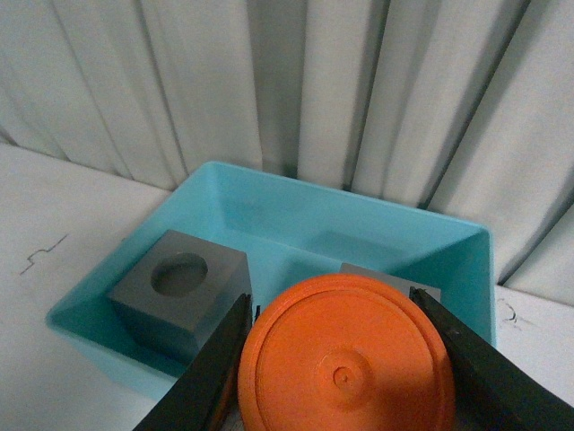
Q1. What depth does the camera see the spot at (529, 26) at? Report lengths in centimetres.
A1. Relative to the camera, the spot at (529, 26) sits at a depth of 23.9cm.

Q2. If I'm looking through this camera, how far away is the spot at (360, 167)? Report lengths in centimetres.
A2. The spot at (360, 167) sits 37.7cm from the camera.

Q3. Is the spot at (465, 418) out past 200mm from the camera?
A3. no

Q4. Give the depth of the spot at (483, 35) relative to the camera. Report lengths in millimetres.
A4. The spot at (483, 35) has a depth from the camera of 257mm.

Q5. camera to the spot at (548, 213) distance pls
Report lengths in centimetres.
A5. Along the camera's viewing axis, the spot at (548, 213) is 33.9cm out.

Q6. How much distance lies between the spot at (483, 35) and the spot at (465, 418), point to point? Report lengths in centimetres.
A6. In the real scene, the spot at (483, 35) and the spot at (465, 418) are separated by 27.6cm, point to point.

